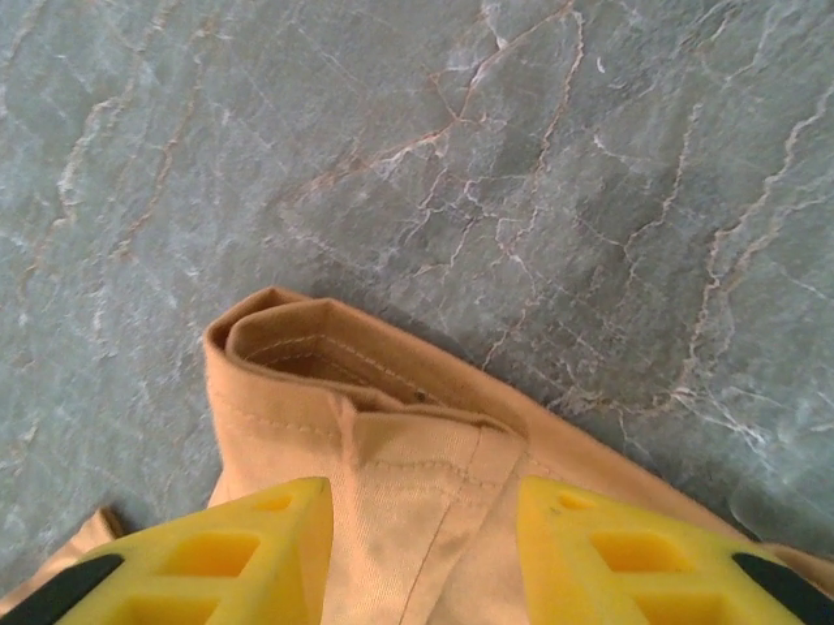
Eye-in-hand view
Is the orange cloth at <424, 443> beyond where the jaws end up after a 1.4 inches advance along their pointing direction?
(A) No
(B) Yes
(A) No

